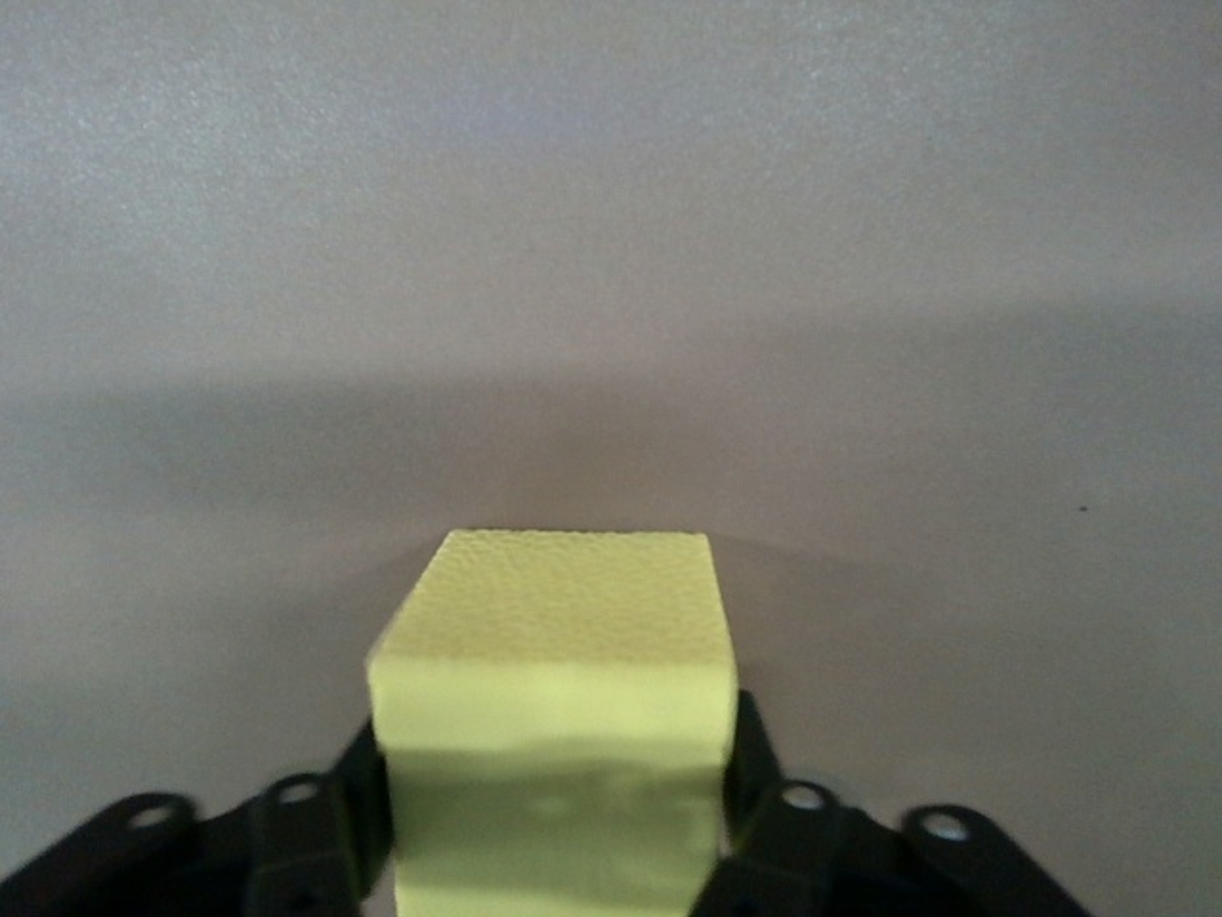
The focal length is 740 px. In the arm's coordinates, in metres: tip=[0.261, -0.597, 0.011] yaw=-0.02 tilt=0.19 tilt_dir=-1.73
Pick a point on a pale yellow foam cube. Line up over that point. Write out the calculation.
Pale yellow foam cube: pixel (556, 736)
Going straight down, the gripper lands at: (570, 746)
Gap right in the picture ~ 0.001 m
Gap up in the picture ~ 0.028 m
Picture right, in the arm's axes = (cos(yaw), sin(yaw)) = (cos(-0.02), sin(-0.02)) = (1.000, -0.020)
Picture up, in the arm's axes = (-sin(yaw), cos(yaw)) = (0.020, 1.000)
Move = gap right * picture right + gap up * picture up = 0.001 * (1.000, -0.020) + 0.028 * (0.020, 1.000) = (0.002, 0.028) m
Goal = tip + move = (0.261, -0.597) + (0.002, 0.028) = (0.263, -0.569) m
Length of the move = sqrt(0.002**2 + 0.028**2) = 0.028 m
Lined up already (within 0.02 m)? 0.028 >= 0.02, so no
